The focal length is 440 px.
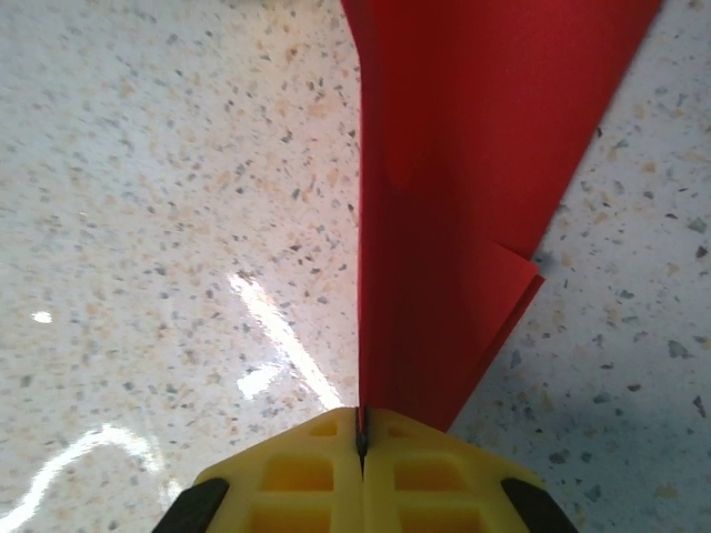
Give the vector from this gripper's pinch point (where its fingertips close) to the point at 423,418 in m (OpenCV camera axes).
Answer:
(0.015, 0.001, 0.012)

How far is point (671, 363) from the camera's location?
0.092 meters

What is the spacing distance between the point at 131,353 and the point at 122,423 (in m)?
0.023

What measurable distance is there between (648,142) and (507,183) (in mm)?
31

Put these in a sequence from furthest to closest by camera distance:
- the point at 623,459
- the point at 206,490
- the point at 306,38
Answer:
the point at 306,38, the point at 623,459, the point at 206,490

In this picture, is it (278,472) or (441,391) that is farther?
(441,391)

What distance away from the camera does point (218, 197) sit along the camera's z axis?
13.4 centimetres

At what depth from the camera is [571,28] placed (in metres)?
0.100

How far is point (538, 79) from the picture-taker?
0.102 m

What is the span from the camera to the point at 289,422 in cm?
12.1

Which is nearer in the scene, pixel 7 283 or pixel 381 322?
pixel 381 322

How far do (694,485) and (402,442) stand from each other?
66 millimetres

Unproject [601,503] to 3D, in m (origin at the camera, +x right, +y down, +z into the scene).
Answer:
(0.054, 0.051, 0.094)

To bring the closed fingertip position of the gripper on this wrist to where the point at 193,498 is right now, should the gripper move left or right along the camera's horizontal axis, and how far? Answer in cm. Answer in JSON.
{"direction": "left", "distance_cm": 2.4}

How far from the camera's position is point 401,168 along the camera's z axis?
108 mm

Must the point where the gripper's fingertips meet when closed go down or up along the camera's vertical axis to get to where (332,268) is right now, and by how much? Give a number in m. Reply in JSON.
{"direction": "up", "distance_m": 0.035}

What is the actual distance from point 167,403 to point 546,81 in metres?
0.139

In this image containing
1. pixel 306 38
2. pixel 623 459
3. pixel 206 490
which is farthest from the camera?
pixel 306 38

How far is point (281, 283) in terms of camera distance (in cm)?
12.5

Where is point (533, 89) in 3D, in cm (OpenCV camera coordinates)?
(4.2, -4.3, 10.2)

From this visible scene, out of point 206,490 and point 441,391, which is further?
point 441,391

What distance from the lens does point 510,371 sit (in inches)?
4.03

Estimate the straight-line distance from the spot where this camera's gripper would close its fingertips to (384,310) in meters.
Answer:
0.028

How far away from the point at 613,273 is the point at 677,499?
0.159 feet

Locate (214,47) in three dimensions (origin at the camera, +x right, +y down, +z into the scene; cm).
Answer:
(-4.5, -7.2, 13.8)

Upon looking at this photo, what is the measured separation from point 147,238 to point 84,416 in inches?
2.58

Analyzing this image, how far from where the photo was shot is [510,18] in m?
0.105
